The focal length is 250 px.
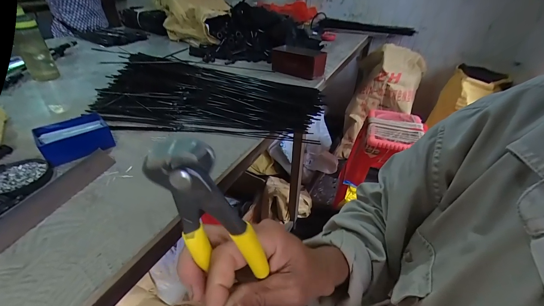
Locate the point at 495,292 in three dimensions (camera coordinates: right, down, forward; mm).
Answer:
(136, 85, 154)

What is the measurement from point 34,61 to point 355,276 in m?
1.041

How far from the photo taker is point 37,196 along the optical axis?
0.366m

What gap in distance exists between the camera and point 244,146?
0.520 metres

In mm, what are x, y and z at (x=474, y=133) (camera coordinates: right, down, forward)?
(165, -16, 206)

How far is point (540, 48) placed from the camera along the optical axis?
4.189 feet

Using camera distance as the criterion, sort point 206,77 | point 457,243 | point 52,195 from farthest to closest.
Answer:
point 206,77
point 52,195
point 457,243

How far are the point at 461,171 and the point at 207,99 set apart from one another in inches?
21.69

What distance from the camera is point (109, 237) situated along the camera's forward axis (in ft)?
1.096

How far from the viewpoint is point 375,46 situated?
1.372 metres

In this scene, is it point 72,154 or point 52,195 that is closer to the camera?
point 52,195

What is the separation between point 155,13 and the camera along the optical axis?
141.3 centimetres

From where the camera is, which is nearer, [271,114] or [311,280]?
[311,280]

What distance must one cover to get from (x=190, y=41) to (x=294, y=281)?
1399 mm

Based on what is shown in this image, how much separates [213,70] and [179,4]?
0.953 metres

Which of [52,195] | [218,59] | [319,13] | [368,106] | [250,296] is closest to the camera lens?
[250,296]

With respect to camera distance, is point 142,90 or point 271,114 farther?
point 142,90

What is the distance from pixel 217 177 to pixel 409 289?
31.4 cm

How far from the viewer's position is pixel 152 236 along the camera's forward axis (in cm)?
33.8

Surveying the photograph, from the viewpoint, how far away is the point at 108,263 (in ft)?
1.000

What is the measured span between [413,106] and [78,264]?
1551 millimetres

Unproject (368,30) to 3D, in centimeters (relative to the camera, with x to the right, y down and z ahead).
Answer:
(52.6, -66.7, 138.1)

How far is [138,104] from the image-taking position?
0.632 m
